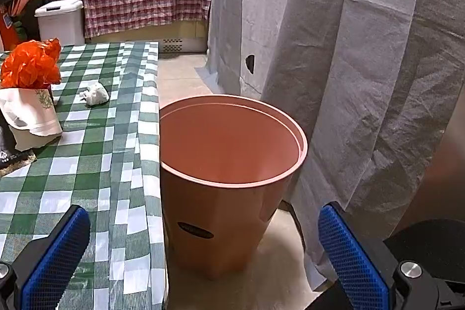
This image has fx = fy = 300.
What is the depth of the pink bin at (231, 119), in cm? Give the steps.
Real size ≈ 32.5 cm
Opposite edges: (233, 95), (233, 271)
Apparent size = 271 - 95 = 176 px
Distance from the camera = focal length × real size / apparent size = 300 × 32.5 / 176 = 55.4 cm
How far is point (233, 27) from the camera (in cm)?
101.0
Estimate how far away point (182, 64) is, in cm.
149.5
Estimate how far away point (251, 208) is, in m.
0.39
